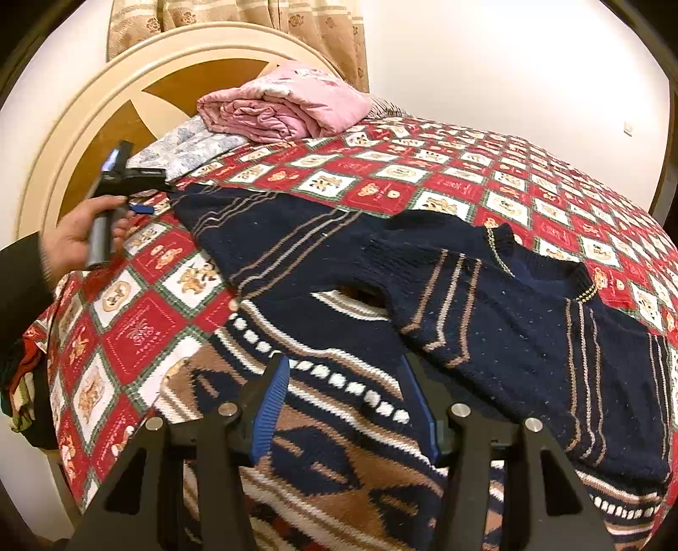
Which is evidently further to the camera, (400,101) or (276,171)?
(400,101)

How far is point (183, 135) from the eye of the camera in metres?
0.645

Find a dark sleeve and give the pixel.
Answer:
[21,288]

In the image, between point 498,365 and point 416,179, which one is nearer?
point 498,365

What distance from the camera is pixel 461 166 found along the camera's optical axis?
0.492 meters

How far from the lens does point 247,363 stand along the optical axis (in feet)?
0.562

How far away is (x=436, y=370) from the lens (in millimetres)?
163

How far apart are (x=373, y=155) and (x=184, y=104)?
729 mm

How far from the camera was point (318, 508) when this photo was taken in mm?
101

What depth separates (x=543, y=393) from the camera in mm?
130

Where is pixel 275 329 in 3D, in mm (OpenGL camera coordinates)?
(-50, -29, -190)

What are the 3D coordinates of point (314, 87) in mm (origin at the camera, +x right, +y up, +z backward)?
(-88, 652, -639)

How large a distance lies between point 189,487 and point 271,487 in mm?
53

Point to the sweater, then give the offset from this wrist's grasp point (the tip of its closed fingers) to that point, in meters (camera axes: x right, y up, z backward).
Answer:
(487,314), offset (0.116, 0.019, -0.056)

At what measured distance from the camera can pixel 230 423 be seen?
0.066 metres

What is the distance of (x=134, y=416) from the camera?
0.465 ft

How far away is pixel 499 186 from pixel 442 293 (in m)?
0.380

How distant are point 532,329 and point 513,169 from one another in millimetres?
558

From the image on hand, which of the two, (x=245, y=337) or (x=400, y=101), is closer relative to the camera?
(x=245, y=337)
